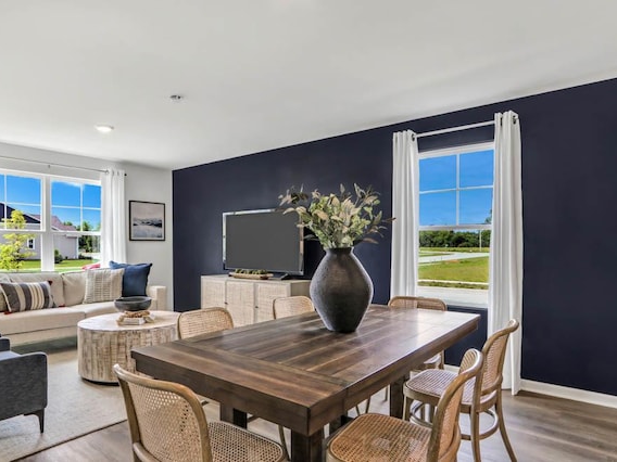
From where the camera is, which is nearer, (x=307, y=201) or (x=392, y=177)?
(x=392, y=177)

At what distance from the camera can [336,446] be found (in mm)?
1465

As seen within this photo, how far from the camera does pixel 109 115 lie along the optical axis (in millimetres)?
3874

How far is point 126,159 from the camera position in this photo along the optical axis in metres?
5.94

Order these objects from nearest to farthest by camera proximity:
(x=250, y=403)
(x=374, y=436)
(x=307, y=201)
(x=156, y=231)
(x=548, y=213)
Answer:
(x=250, y=403), (x=374, y=436), (x=548, y=213), (x=307, y=201), (x=156, y=231)

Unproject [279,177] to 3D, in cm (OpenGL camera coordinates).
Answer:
(-39, 71, -536)

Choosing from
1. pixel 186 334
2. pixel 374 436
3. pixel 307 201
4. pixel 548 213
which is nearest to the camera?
pixel 374 436

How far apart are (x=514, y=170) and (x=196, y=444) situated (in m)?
3.29

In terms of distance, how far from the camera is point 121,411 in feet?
9.45

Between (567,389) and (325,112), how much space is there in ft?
10.3

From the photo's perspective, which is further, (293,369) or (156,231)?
(156,231)

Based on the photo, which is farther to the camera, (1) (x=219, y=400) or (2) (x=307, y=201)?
(2) (x=307, y=201)

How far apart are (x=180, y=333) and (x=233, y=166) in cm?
417

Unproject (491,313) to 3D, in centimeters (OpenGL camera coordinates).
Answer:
(156, -71, -353)

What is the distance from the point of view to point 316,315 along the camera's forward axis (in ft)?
7.93

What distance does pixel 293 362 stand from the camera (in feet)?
4.77

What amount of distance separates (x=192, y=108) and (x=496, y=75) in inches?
101

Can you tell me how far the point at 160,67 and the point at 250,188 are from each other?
2894mm

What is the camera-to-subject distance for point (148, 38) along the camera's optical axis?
7.99 feet

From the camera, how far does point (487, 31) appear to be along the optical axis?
2462 millimetres

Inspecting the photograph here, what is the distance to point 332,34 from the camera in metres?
2.45

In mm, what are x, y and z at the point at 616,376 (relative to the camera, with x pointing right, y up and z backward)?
(2297, -1092, -3120)

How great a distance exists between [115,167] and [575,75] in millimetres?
5668
